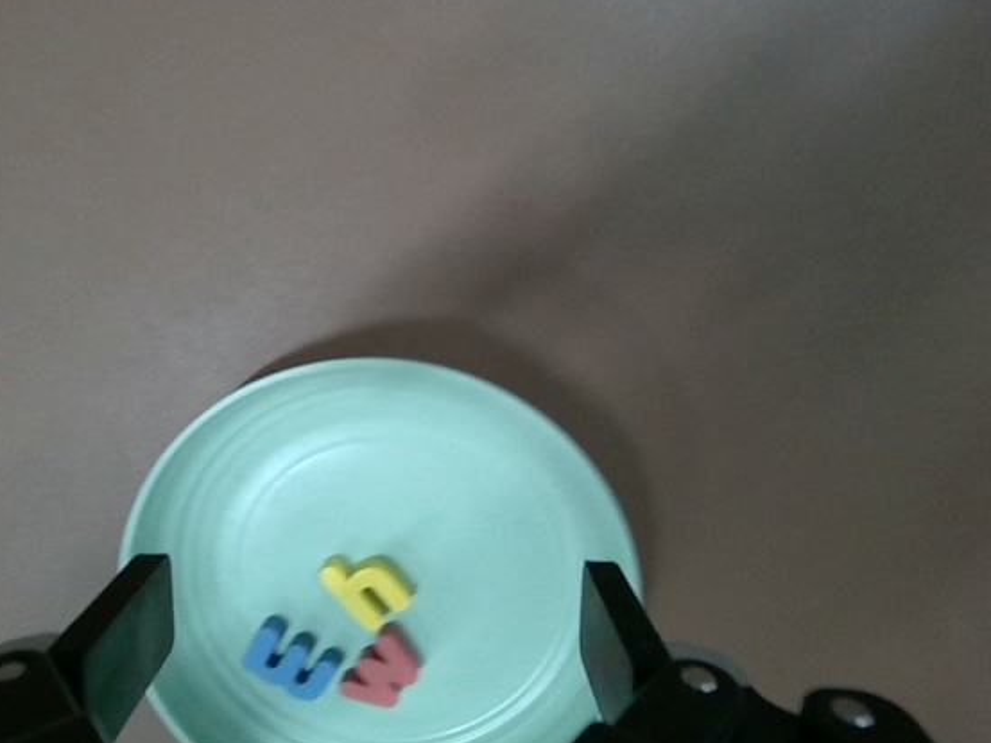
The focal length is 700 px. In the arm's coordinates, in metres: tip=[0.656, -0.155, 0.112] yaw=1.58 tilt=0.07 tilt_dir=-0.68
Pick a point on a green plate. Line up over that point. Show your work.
Green plate: pixel (436, 434)
Spot straight below the gripper: (410, 448)
Offset right in the picture ≈ 0.011 m
Offset up in the picture ≈ 0.006 m
Picture right, in the arm's axes = (cos(yaw), sin(yaw)) = (cos(1.58), sin(1.58)) = (-0.009, 1.000)
Picture up, in the arm's axes = (-sin(yaw), cos(yaw)) = (-1.000, -0.009)
Move = offset right × picture right + offset up × picture up = 0.011 × (-0.009, 1.000) + 0.006 × (-1.000, -0.009) = (-0.006, 0.011) m
Target = tip + move = (0.656, -0.155) + (-0.006, 0.011) = (0.650, -0.144) m
Distance to move = √((-0.006)² + 0.011²) = 0.013 m
Already lined up (within 0.02 m)? 0.013 < 0.02, so yes
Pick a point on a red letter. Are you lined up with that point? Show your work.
Red letter: pixel (382, 668)
Spot straight below the gripper: (410, 448)
Offset right in the picture ≈ -0.013 m
Offset up in the picture ≈ -0.095 m
Picture right, in the arm's axes = (cos(yaw), sin(yaw)) = (cos(1.58), sin(1.58)) = (-0.009, 1.000)
Picture up, in the arm's axes = (-sin(yaw), cos(yaw)) = (-1.000, -0.009)
Move = offset right × picture right + offset up × picture up = -0.013 × (-0.009, 1.000) + (-0.095) × (-1.000, -0.009) = (0.095, -0.012) m
Target = tip + move = (0.656, -0.155) + (0.095, -0.012) = (0.751, -0.167) m
Distance to move = √(0.095² + (-0.012)²) = 0.096 m
Lined up (within 0.02 m)? 0.096 ≥ 0.02, so no
